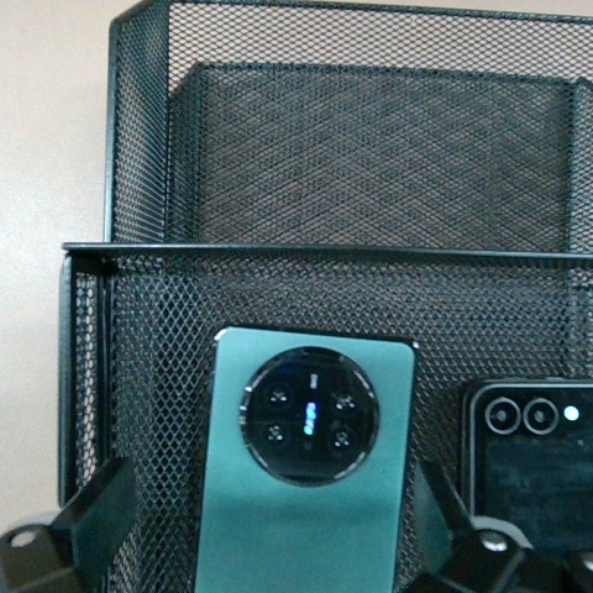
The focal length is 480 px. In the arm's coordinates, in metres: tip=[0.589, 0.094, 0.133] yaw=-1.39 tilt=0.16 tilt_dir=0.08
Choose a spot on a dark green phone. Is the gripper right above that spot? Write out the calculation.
Dark green phone: pixel (305, 475)
Where the gripper would land: (279, 472)
Error right in the image ~ 0.010 m
Error up in the image ~ -0.002 m
Image right, in the arm's axes = (cos(yaw), sin(yaw)) = (cos(-1.39), sin(-1.39)) = (0.180, -0.984)
Image up, in the arm's axes = (-sin(yaw), cos(yaw)) = (0.984, 0.180)
Move = error right * image right + error up * image up = 0.010 * (0.180, -0.984) + (-0.002) * (0.984, 0.180) = (0.000, -0.010) m
New position = tip + move = (0.589, 0.094) + (0.000, -0.010) = (0.589, 0.084) m
Length of the move = sqrt(0.000**2 + (-0.010)**2) = 0.010 m
Lined up (within 0.02 m)? 0.010 < 0.02, so yes
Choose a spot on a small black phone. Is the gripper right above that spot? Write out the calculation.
Small black phone: pixel (567, 483)
Where the gripper would land: (279, 472)
Error right in the image ~ 0.101 m
Error up in the image ~ -0.006 m
Image right, in the arm's axes = (cos(yaw), sin(yaw)) = (cos(-1.39), sin(-1.39)) = (0.180, -0.984)
Image up, in the arm's axes = (-sin(yaw), cos(yaw)) = (0.984, 0.180)
Move = error right * image right + error up * image up = 0.101 * (0.180, -0.984) + (-0.006) * (0.984, 0.180) = (0.012, -0.100) m
New position = tip + move = (0.589, 0.094) + (0.012, -0.100) = (0.601, -0.006) m
Length of the move = sqrt(0.012**2 + (-0.100)**2) = 0.101 m
Lined up (within 0.02 m)? 0.101 >= 0.02, so no
